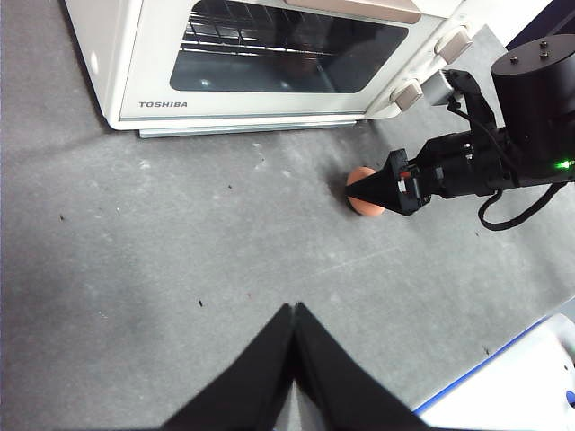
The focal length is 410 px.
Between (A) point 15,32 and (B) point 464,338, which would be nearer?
(A) point 15,32

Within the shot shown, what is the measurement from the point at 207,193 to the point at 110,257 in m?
0.105

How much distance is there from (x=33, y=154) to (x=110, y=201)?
0.225 feet

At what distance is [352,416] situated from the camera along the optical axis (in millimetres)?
66

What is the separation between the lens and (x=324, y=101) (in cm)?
44.6

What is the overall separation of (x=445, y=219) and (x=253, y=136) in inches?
10.75

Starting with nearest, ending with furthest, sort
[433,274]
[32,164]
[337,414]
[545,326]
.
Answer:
[337,414]
[32,164]
[433,274]
[545,326]

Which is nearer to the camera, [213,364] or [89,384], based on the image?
[89,384]

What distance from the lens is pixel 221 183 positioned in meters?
0.398

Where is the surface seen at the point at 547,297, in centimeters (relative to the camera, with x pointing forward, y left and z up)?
(55.4, -34.2, -11.0)

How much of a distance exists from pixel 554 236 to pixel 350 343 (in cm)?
45.4

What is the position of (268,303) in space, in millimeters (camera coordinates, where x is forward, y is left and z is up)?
(358, 23, -77)

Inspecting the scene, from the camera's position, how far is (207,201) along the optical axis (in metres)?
0.380

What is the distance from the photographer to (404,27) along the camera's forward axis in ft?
1.266

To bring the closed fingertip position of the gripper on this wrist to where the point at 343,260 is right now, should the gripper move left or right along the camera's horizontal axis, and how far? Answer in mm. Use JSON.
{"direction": "right", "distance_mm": 50}

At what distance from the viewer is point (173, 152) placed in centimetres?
39.0

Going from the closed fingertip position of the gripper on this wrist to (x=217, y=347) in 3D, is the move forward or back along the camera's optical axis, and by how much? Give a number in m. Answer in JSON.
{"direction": "forward", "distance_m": 0.196}

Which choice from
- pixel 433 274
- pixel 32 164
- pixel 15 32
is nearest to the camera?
pixel 32 164

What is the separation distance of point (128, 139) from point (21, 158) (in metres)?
0.086

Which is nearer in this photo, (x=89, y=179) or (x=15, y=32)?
(x=89, y=179)

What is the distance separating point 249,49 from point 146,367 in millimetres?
253

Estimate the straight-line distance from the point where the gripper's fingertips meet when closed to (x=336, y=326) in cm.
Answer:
26.8

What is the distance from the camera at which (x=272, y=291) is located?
1.198 feet

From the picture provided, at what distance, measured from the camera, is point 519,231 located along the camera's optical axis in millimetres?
605

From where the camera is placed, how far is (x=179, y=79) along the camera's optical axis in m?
0.323

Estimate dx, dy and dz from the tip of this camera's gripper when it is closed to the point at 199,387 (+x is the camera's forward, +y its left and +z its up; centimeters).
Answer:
(17.6, 7.0, -9.6)

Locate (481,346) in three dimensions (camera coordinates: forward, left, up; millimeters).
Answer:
(451, -205, -143)
